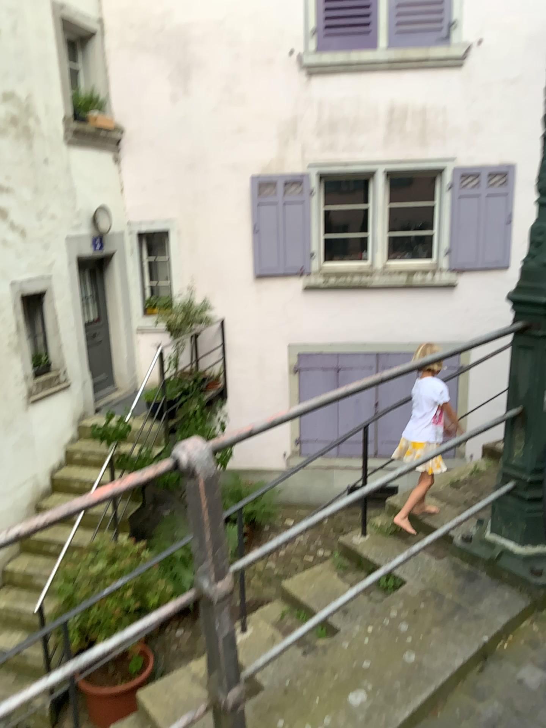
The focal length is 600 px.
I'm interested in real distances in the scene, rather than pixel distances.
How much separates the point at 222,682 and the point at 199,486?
53 cm

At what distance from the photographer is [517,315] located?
2109 millimetres

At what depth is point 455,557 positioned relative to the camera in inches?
94.3

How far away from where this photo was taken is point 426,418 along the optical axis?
13.6ft

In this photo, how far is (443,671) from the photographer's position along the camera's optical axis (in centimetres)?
188

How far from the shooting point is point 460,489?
15.1 feet

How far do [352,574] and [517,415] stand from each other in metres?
2.26

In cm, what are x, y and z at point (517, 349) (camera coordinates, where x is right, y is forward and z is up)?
(86, 213, 4)

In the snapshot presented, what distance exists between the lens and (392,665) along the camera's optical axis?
1.91 metres

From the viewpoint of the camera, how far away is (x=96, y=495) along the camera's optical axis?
126cm

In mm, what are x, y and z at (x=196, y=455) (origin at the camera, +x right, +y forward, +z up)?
(-163, 1266, -195)

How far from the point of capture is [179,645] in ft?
12.7

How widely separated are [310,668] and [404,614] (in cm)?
40

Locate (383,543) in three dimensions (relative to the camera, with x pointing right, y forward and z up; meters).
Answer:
(0.78, 4.29, -1.29)

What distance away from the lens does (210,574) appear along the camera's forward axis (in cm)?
134
